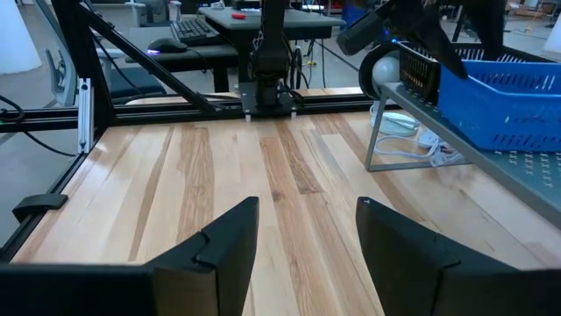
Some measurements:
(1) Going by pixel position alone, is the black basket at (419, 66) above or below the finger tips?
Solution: Above
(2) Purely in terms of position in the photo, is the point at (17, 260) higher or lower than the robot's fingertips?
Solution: Lower
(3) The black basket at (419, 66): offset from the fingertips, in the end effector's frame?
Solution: Right 16.1 cm; up 4.0 cm; forward 27.3 cm
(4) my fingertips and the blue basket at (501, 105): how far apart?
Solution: Approximately 21.9 cm
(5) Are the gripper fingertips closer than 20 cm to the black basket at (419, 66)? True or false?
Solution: False
